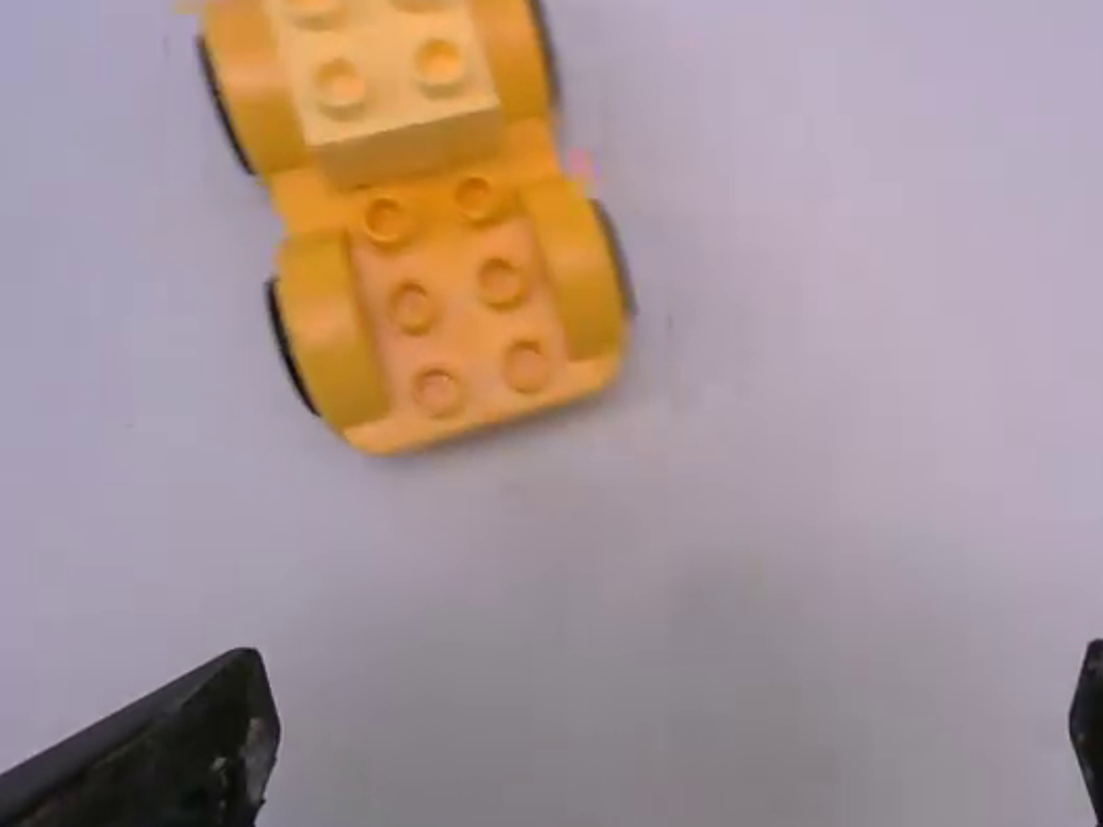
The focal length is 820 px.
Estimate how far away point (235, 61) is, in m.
0.13
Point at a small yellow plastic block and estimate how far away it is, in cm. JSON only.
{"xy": [383, 59], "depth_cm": 13.2}
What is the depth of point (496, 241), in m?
0.15
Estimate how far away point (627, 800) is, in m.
0.16
